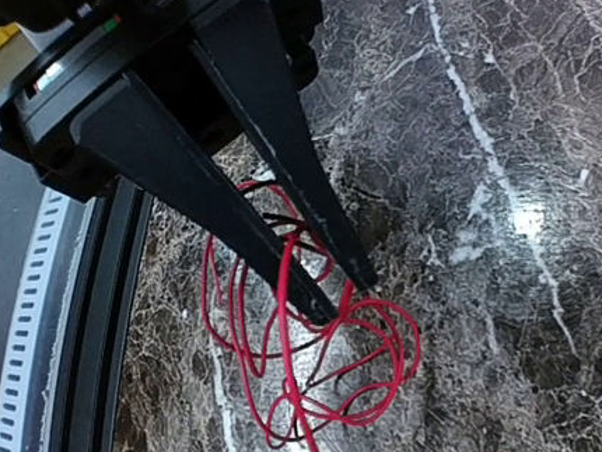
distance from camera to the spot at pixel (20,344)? Around 305 mm.
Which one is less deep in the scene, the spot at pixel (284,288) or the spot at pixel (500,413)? The spot at pixel (284,288) sits closer.
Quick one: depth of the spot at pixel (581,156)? 213 mm.
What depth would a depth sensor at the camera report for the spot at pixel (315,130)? That's 282 mm.
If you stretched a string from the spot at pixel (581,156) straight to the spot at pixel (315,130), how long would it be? It comes to 151 mm.
